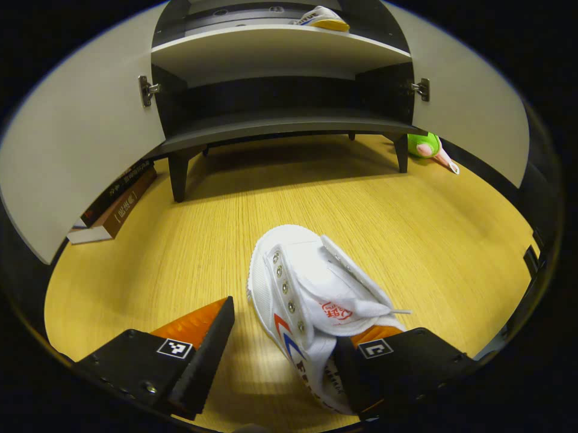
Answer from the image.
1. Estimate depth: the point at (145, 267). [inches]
7.8 in
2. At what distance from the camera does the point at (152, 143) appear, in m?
0.193 m
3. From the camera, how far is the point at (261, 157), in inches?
17.5 in
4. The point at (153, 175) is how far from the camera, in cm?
40.1 cm
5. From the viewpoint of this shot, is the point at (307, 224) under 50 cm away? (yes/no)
yes
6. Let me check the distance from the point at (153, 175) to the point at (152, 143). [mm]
267 mm
